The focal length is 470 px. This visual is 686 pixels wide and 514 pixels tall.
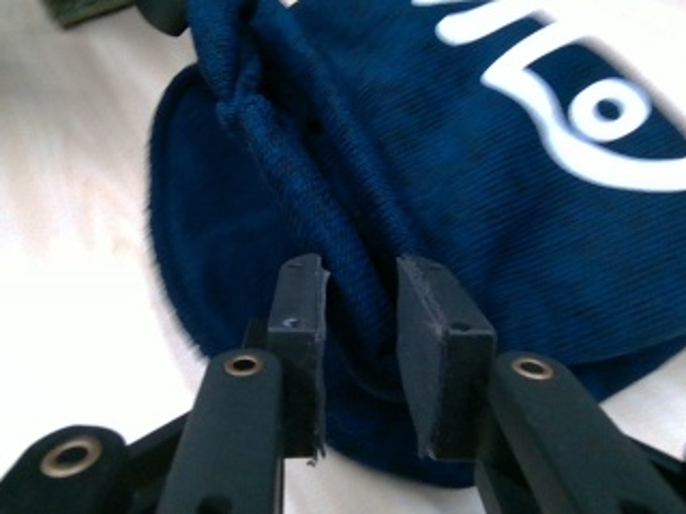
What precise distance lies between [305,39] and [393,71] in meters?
0.03

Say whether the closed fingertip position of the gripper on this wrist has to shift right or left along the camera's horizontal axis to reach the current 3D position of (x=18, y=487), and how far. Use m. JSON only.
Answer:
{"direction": "left", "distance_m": 0.038}

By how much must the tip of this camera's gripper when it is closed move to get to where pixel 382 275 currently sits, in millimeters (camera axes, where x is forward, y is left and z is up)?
(2, -8, 2)

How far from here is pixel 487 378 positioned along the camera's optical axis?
0.241ft

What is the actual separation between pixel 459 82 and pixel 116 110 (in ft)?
0.60

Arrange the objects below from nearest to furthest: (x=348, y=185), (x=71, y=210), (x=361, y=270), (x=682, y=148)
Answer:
(x=361, y=270)
(x=348, y=185)
(x=682, y=148)
(x=71, y=210)

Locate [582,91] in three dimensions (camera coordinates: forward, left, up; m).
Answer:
(0.165, -0.082, 0.057)

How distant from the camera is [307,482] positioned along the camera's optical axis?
5.64 inches

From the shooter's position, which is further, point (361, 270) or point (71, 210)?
point (71, 210)

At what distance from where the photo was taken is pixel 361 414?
0.431 feet

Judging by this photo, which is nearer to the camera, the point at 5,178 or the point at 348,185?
the point at 348,185

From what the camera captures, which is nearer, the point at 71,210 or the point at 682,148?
the point at 682,148

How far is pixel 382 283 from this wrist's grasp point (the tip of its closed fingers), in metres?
0.008

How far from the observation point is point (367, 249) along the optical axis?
120 mm

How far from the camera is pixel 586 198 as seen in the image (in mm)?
144

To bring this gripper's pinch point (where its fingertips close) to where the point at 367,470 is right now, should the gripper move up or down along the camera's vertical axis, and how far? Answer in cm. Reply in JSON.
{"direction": "down", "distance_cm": 5.8}

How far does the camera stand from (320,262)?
103 mm

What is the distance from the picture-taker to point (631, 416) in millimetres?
153

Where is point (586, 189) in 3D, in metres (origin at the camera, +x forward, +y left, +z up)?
(0.144, -0.073, 0.020)

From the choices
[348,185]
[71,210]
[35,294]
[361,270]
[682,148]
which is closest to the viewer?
[361,270]

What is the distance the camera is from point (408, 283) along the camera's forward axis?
0.301ft

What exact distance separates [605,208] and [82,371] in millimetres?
183

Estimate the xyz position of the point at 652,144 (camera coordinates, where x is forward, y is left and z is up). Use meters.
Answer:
(0.152, -0.097, 0.035)

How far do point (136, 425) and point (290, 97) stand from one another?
0.12m

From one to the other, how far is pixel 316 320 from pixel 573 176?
0.11 metres

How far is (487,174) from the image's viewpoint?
0.14 metres

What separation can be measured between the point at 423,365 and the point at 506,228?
0.06 metres
